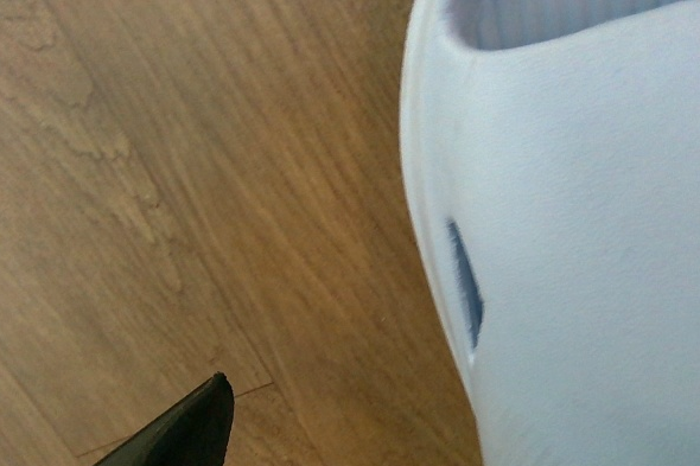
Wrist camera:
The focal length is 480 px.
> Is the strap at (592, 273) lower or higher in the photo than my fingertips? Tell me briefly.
In the photo, the strap at (592, 273) appears higher than the fingertips.
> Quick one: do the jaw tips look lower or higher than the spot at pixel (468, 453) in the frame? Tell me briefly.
The jaw tips are higher in the frame.
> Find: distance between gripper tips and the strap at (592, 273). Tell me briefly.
Something like 4.6 cm.
